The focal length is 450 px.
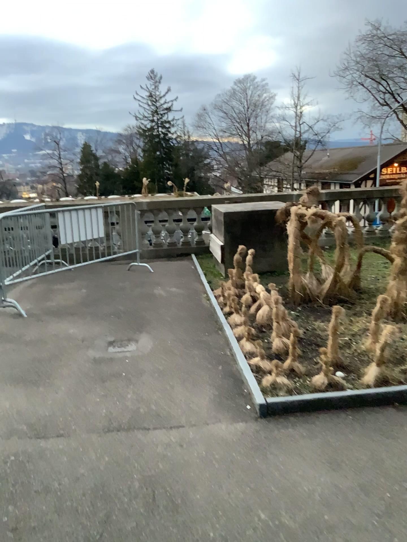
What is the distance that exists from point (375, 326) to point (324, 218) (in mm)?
1718

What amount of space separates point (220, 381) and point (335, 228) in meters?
2.21

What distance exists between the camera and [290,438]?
257 cm

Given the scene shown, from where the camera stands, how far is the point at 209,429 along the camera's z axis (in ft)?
8.86

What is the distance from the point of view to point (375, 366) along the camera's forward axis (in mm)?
3133

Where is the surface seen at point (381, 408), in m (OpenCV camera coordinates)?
(1.13, 0.90, 2.84)

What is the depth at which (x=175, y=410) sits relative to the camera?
2.94 meters

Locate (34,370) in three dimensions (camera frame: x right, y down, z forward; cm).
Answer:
(-136, 85, 363)

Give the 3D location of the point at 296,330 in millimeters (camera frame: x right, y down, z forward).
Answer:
(816, 566, 3910)

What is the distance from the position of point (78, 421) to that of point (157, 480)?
2.61 feet

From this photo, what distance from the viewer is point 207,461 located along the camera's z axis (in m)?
2.40

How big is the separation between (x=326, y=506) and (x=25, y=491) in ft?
4.72

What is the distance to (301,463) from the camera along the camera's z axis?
2348mm

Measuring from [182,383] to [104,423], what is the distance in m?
0.72

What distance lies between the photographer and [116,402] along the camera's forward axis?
3.06 meters

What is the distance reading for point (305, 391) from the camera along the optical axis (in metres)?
2.95

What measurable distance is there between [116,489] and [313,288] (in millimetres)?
3208

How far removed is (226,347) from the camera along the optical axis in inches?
156
